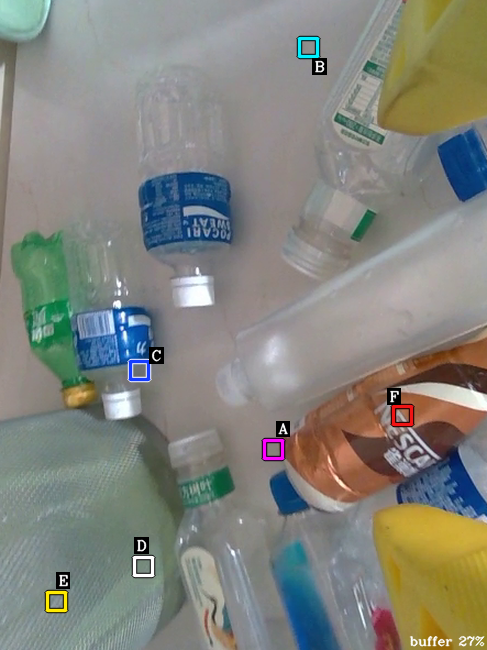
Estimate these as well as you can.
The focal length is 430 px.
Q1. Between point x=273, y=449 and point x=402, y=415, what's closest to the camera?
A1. point x=402, y=415

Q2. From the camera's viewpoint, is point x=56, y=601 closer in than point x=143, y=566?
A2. yes

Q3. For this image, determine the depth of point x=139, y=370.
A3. approximately 0.360 meters

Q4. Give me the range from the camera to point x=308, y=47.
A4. approximately 0.287 meters

